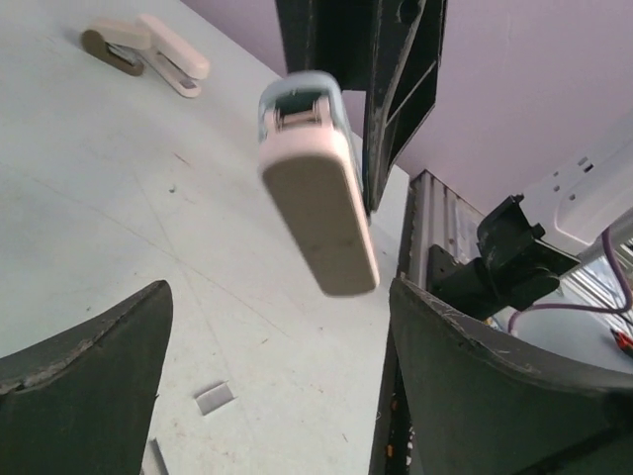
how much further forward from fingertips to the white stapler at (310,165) Looks like 0.6 in.
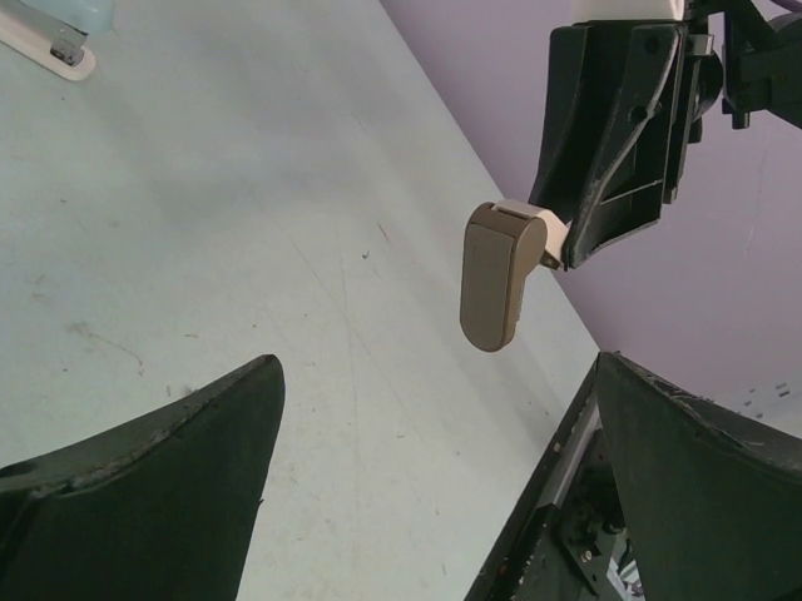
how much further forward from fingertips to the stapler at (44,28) Looks like 9.4 in.
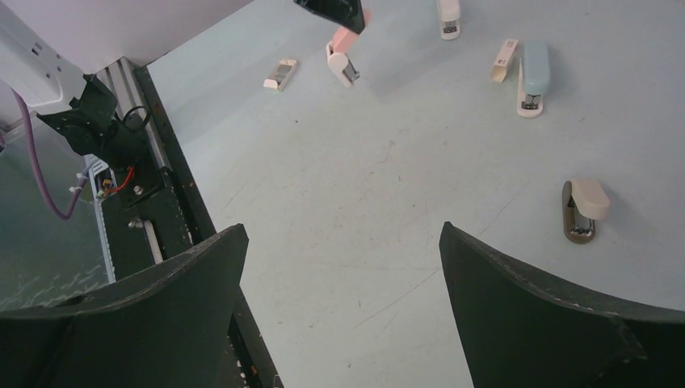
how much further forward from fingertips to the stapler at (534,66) Looks like 12.0 in.
